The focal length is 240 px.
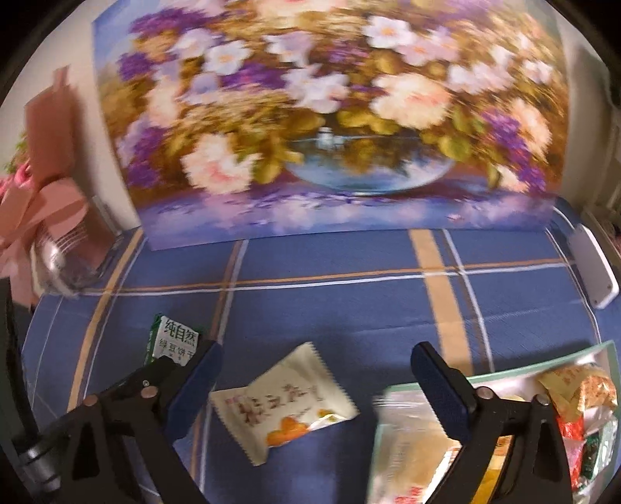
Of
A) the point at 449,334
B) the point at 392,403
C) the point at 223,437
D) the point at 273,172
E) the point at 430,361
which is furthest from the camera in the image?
the point at 273,172

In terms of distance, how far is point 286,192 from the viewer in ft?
0.77

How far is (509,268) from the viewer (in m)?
0.20

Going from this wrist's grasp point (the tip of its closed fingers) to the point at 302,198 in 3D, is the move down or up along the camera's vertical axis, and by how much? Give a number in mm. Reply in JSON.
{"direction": "up", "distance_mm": 113}

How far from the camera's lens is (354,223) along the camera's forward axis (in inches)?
9.93

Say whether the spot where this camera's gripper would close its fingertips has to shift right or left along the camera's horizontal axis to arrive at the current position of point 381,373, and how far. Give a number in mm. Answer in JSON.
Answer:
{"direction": "right", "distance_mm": 49}

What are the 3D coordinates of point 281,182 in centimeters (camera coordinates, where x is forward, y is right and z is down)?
(22.7, -3.3, -9.0)

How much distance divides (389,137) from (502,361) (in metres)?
0.23

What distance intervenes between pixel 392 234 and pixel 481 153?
5.50 inches

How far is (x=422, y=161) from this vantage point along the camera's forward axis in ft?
0.65

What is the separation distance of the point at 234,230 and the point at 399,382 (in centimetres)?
23.4

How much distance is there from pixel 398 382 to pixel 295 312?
4.12 inches

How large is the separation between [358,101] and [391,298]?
0.18 meters

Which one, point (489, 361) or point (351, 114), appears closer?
point (489, 361)

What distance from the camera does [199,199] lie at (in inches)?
9.45

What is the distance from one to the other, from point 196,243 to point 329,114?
0.725ft

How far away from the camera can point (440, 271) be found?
21.1 cm

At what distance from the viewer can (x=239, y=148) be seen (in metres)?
0.20

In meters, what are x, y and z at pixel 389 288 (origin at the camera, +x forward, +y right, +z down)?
(0.209, 0.068, 0.015)

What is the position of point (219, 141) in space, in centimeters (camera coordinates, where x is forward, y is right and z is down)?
(19.7, -9.4, -12.9)

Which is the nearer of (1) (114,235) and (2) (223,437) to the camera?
(2) (223,437)

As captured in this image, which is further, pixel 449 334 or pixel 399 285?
pixel 399 285

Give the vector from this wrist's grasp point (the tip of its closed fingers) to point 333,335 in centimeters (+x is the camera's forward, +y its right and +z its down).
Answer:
(5.9, 1.4, 1.5)

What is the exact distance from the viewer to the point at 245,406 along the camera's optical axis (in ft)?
0.47

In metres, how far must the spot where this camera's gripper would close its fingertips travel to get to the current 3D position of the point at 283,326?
0.07

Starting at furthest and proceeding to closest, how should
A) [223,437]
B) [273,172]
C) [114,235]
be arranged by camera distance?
[114,235] → [273,172] → [223,437]

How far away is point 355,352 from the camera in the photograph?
17.6cm
